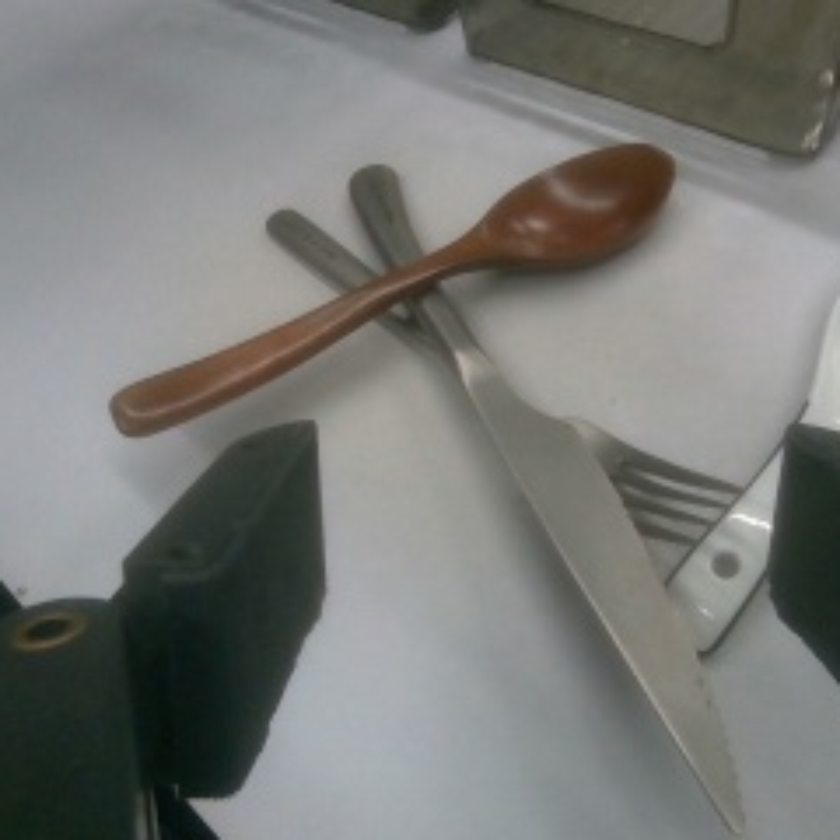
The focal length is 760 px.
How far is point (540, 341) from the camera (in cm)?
22.6
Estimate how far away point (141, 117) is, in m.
0.320
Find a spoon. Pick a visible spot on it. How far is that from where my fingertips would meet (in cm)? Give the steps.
Where the fingertips would meet: at (538, 464), depth ≈ 11.2 cm
Spoon: at (586, 204), depth ≈ 23.2 cm
Ahead = object depth − fingertip depth = 23.2 − 11.2 = 12.0 cm
Right of the fingertips ≈ 2.4 cm
Down from the fingertips ≈ -7.2 cm
Straight-line distance = √(ahead² + right² + down²) = √(12.0² + 2.4² + (-7.2)²) = 14.2 cm
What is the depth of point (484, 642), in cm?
17.9
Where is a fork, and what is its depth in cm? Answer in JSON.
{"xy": [677, 498], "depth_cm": 19.1}
